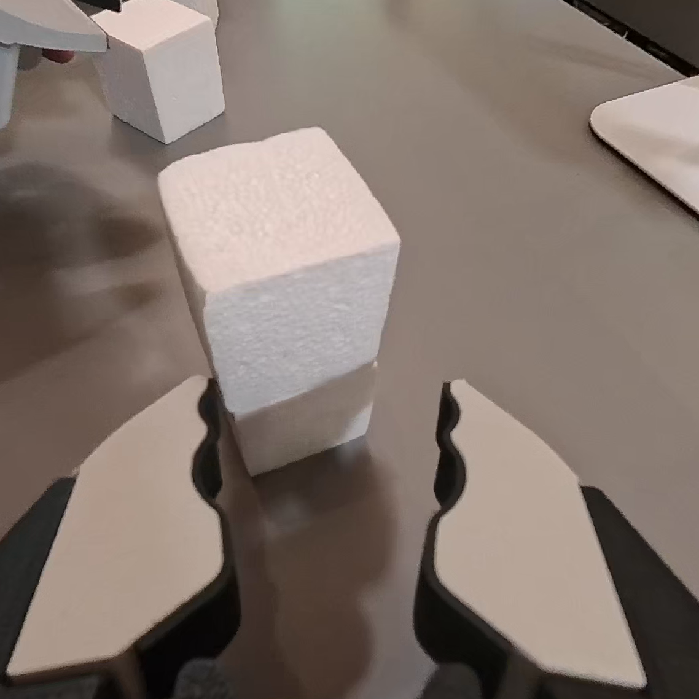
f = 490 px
Measured from the camera, the spot at column 617, row 168 is 31 cm away.
The spot at column 124, row 355 lies at a distance from the spot at column 429, row 107 of about 25 cm.
Taking depth into account, the spot at column 142, row 675 and the spot at column 268, row 46 are 41 cm apart.
The picture puts the spot at column 142, row 675 at a depth of 6 cm.
Between the spot at column 96, row 645 and the spot at column 268, row 46, the one lying at greater depth is the spot at column 268, row 46.
The distance from the camera to the spot at column 429, row 107 is 34 cm.
